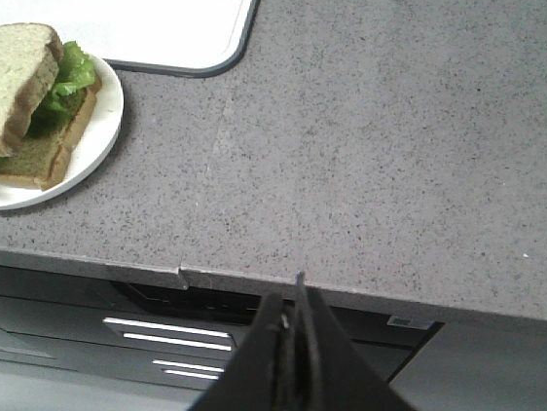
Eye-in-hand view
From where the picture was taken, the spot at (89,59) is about 433 millimetres away.
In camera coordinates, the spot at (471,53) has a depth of 476 millimetres.
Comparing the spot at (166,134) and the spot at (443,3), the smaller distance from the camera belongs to the spot at (166,134).
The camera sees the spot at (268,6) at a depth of 521 millimetres.
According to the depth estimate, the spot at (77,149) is 425 millimetres from the camera.
